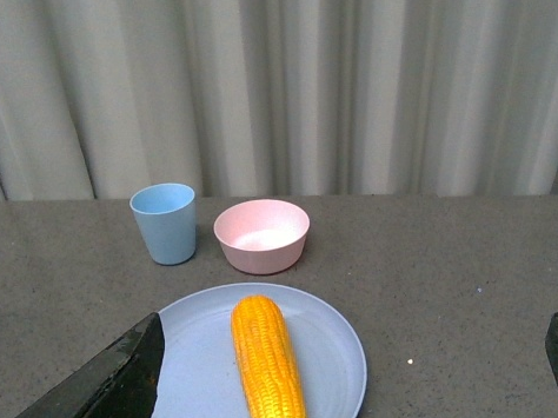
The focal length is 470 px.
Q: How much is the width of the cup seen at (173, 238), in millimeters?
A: Roughly 65 mm.
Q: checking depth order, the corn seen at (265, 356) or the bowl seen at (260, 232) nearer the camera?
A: The corn.
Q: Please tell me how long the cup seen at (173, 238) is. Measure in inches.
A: Roughly 4.2 in.
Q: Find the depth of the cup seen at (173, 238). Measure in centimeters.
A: Roughly 56.6 cm.
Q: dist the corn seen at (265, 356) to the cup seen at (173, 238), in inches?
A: Roughly 9.2 in.
